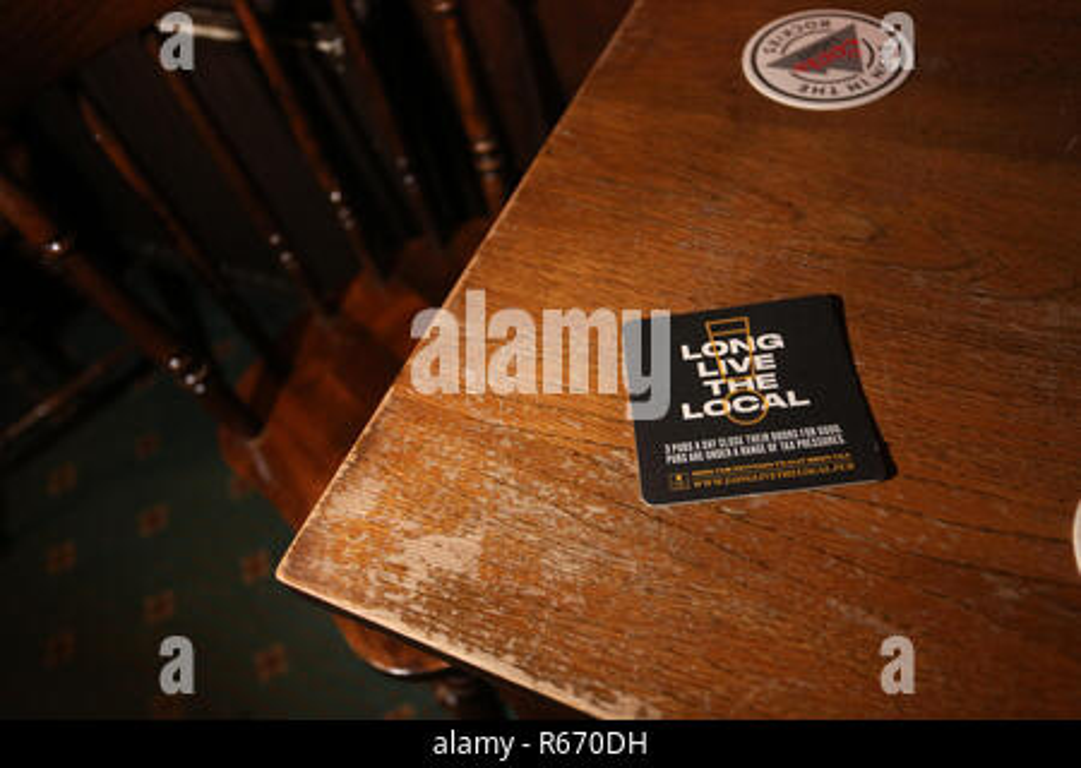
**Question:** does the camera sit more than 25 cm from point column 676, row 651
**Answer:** Yes

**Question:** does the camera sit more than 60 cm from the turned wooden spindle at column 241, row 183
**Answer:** Yes

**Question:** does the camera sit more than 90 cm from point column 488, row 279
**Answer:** No

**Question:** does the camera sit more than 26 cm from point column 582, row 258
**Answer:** Yes

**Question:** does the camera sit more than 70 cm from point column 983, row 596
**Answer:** No

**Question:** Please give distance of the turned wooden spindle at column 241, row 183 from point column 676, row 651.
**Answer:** About 0.599 m

